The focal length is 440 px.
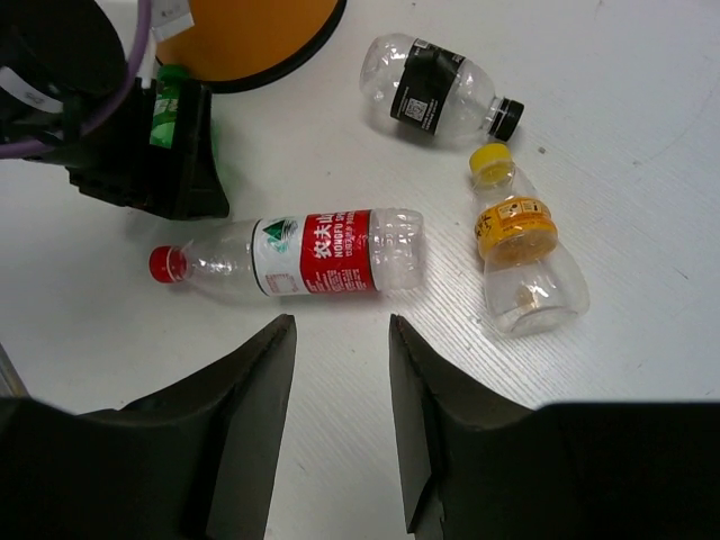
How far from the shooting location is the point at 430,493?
0.221 ft

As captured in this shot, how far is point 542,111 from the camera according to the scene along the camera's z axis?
0.38 meters

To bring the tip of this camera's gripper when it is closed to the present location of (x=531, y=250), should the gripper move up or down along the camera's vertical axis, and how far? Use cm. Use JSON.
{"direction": "up", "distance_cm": 3.6}

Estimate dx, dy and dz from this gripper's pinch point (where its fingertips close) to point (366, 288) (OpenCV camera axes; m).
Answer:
(0.011, -0.008, 0.185)

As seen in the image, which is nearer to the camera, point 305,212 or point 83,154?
point 83,154

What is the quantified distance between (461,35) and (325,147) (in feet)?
0.56

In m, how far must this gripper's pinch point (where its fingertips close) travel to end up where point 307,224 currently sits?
0.19

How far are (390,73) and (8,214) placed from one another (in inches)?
17.04

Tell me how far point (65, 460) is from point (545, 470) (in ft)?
0.14

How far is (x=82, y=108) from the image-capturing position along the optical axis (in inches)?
9.30

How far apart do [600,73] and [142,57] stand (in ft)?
1.21

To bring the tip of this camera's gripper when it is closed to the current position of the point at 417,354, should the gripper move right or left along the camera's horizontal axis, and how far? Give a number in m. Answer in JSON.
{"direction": "right", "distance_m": 0.020}

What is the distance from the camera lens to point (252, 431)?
90 millimetres

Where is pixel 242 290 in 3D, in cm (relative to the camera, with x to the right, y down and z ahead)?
(-9.4, 1.1, 35.1)

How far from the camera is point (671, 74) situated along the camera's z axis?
37.0 centimetres

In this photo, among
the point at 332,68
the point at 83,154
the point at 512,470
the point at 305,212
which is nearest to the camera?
the point at 512,470

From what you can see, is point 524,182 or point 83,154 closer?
point 83,154

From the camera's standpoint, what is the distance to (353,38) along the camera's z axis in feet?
1.46

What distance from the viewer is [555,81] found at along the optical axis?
0.39m

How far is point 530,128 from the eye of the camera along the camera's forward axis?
381 mm

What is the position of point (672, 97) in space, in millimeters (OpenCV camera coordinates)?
(261, -150, 364)

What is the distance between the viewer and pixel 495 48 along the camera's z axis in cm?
41.0

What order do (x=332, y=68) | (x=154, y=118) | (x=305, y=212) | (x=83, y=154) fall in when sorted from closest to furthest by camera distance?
(x=83, y=154) → (x=154, y=118) → (x=305, y=212) → (x=332, y=68)

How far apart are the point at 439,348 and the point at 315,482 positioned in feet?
0.46

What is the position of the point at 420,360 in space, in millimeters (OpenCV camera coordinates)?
(14, 19, 102)

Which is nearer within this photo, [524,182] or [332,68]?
[524,182]

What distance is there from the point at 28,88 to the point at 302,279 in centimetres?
19.1
